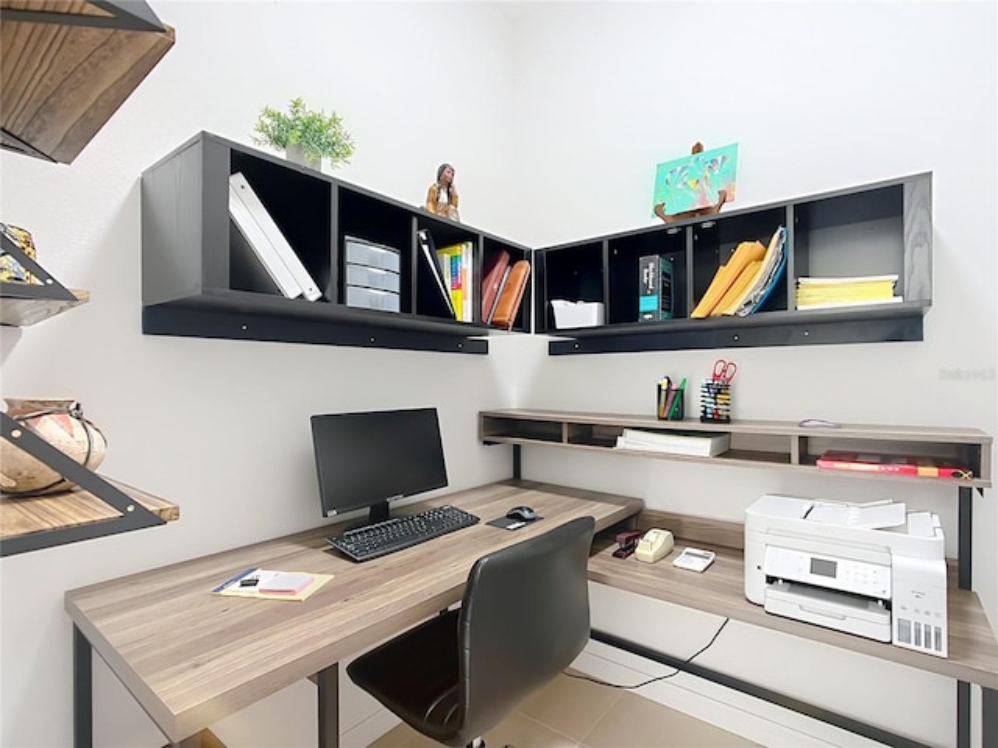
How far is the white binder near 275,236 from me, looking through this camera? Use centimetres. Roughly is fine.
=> approximately 133 cm
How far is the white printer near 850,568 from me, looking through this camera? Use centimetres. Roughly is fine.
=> approximately 135 cm
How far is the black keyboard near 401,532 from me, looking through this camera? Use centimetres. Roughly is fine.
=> approximately 157 cm
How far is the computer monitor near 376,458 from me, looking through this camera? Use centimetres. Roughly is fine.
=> approximately 166 cm
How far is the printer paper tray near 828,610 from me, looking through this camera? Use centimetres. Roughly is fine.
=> approximately 135 cm
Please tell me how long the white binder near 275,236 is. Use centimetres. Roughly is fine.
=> approximately 32 cm
